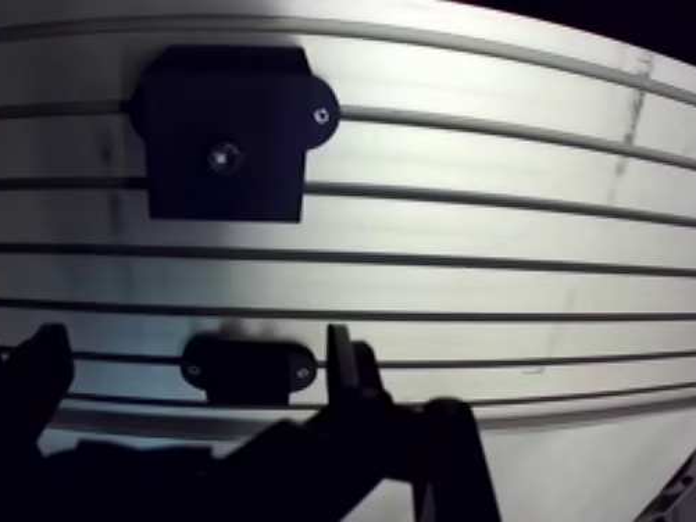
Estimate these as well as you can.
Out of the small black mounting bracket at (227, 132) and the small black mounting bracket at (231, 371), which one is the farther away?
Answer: the small black mounting bracket at (231, 371)
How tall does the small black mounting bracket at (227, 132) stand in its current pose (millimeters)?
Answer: 75 mm
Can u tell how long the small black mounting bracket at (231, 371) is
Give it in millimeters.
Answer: 102 mm
